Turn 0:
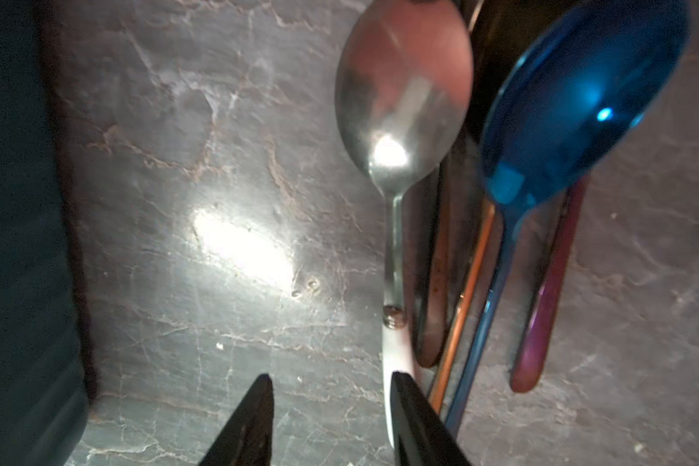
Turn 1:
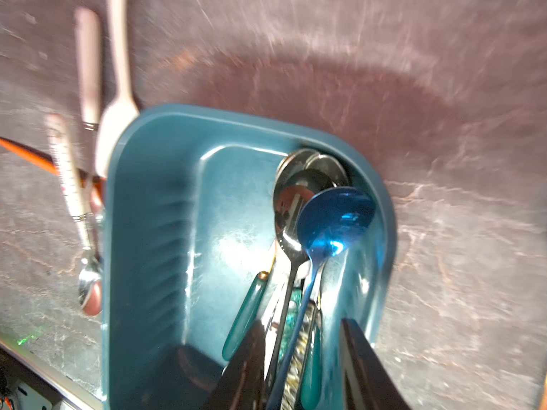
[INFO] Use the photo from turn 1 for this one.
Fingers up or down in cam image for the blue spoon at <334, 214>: up
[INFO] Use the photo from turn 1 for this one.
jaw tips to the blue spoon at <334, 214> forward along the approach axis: 4.2 centimetres
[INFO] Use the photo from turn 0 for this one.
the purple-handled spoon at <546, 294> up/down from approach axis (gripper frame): 1.5 centimetres up
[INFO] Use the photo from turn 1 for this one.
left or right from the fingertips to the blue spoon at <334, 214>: right
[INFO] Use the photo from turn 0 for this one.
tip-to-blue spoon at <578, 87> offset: 5.4 centimetres to the right / 8.3 centimetres up / 1.0 centimetres forward
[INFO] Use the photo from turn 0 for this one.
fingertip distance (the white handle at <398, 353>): 2.8 centimetres
